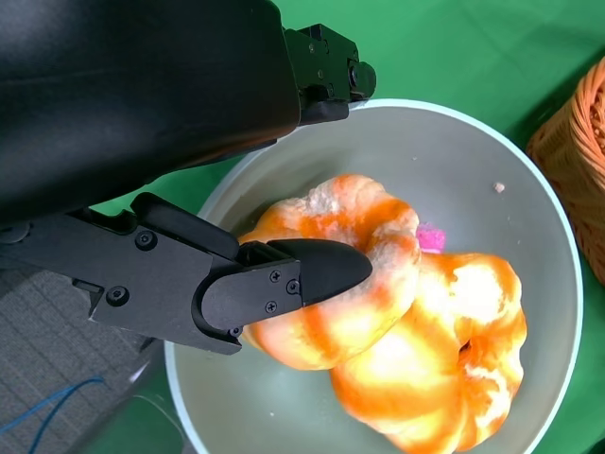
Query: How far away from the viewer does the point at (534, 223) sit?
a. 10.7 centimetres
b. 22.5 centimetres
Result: b. 22.5 centimetres
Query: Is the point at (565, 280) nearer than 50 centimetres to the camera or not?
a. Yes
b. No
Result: a. Yes
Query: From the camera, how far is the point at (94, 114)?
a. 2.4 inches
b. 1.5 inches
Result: a. 2.4 inches
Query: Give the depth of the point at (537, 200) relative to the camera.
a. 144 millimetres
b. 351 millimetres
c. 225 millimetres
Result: c. 225 millimetres
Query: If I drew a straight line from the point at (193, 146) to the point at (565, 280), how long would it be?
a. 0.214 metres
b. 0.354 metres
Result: a. 0.214 metres
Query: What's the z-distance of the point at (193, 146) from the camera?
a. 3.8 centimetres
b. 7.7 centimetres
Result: b. 7.7 centimetres
